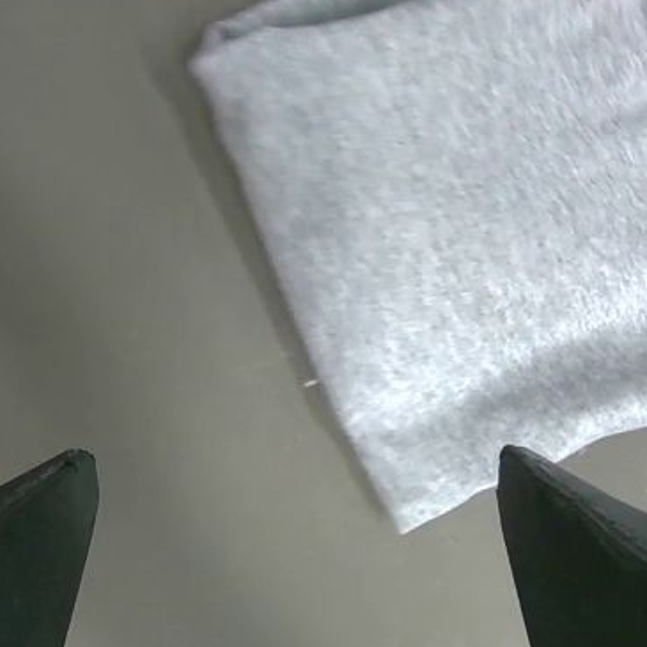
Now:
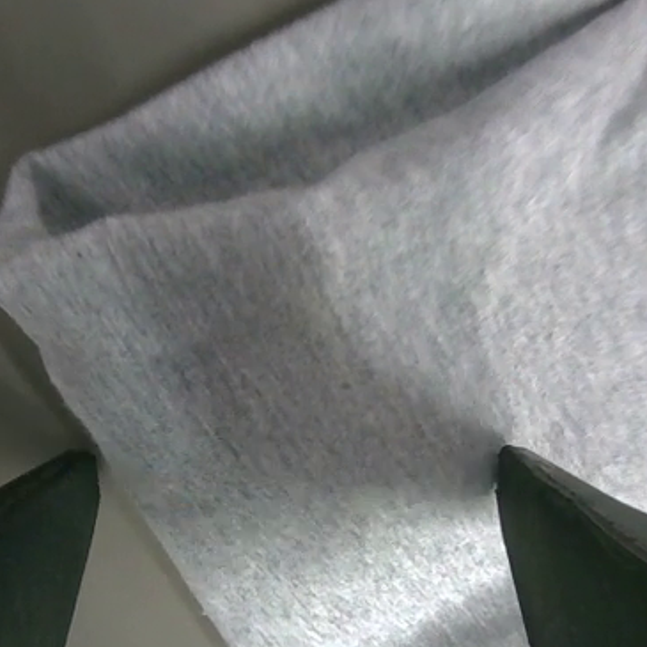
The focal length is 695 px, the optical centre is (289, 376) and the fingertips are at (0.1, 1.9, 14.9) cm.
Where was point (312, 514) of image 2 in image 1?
[385, 246]
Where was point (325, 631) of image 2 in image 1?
[396, 367]
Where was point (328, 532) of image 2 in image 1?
[395, 260]
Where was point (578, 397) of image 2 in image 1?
[567, 185]
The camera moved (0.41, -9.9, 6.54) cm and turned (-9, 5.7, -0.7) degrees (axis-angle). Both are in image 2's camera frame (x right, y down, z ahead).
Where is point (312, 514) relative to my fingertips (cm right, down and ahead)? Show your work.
Match in image 1: (385, 246)
Lens distortion: small
With the camera's turn undone = (385, 246) rotated by (9, -5.7, 0.7) degrees = (320, 131)
Parallax in y = 131 - 514 = -383 px
Pixels from centre = 131 - 376 = -245 px
Depth = (focal length · move down - pixels from centre · move ahead) / parallax = (695 · (-9.9) - (-245) · 6.54) / (-383) = (-6880.5 - (-1602.3)) / (-383) = -5278.2 / (-383) = 13.8 cm
Right of the camera = (x - centre x) · depth / focal length = (312 - 289) · 13.8 / 695 = 0.5 cm
Down from the camera = (y - centre y) · depth / focal length = (514 - 376) · 13.8 / 695 = 2.7 cm
From the fingertips = (right, down, depth) - fingertips = (0.5, 2.7, 13.8) - (0.1, 1.9, 14.9) = (0.4, 0.8, -1.1) cm
Between the fingers? yes
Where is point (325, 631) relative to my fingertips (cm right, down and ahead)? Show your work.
Match in image 1: (396, 367)
Lens distortion: small
With the camera's turn undone = (396, 367) rotated by (9, -5.7, 0.7) degrees = (328, 258)
Parallax in y = 258 - 631 = -373 px
Pixels from centre = 258 - 376 = -118 px
Depth = (focal length · move down - pixels from centre · move ahead) / parallax = (695 · (-9.9) - (-118) · 6.54) / (-373) = (-6880.5 - (-771.72)) / (-373) = -6108.78 / (-373) = 16.4 cm
Right of the camera = (x - centre x) · depth / focal length = (325 - 289) · 16.4 / 695 = 0.8 cm
Down from the camera = (y - centre y) · depth / focal length = (631 - 376) · 16.4 / 695 = 6.0 cm
From the fingertips = (right, down, depth) - fingertips = (0.8, 6.0, 16.4) - (0.1, 1.9, 14.9) = (0.7, 4.1, 1.5) cm
Between the fingers? no
